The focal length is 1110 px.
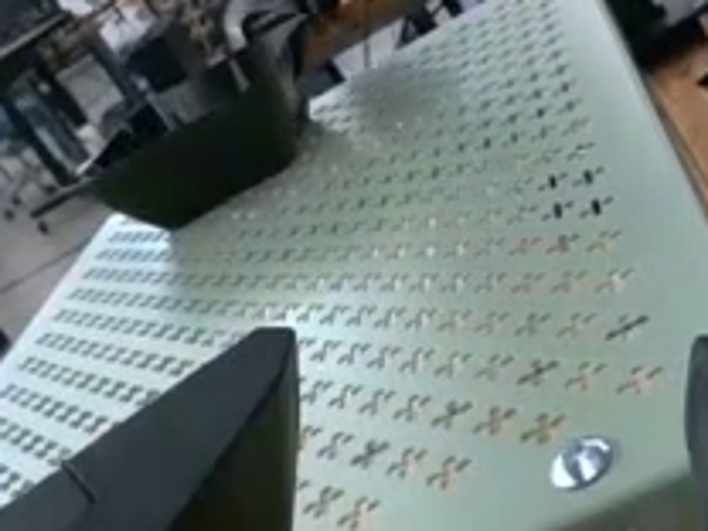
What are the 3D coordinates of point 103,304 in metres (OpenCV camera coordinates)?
(-0.086, 0.013, 0.391)

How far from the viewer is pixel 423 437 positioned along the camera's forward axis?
20.0 centimetres

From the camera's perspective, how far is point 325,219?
0.333 metres

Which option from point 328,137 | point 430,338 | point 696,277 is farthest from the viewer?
point 328,137

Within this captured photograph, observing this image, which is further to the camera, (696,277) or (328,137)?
(328,137)

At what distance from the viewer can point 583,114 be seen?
0.289 m

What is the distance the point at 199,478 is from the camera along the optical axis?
2.90 inches

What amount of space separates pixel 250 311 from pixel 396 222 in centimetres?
4.7

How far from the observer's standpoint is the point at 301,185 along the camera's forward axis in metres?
0.373

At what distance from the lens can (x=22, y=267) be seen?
4.117 metres

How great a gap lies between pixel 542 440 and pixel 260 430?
9.9 cm

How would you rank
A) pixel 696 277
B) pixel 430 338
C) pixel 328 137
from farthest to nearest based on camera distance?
1. pixel 328 137
2. pixel 430 338
3. pixel 696 277

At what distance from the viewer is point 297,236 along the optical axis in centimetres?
33.5

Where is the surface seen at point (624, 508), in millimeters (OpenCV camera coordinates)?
(38, 34, 154)

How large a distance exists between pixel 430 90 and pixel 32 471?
18.3cm

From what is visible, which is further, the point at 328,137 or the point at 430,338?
the point at 328,137

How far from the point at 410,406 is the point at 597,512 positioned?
0.063m

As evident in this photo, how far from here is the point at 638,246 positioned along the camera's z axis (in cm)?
21.2

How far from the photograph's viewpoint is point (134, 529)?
0.067 meters

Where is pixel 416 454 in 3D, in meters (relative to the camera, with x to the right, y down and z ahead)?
(0.011, 0.033, 0.196)

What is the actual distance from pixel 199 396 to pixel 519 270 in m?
0.153

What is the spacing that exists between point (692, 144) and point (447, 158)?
32.0 cm
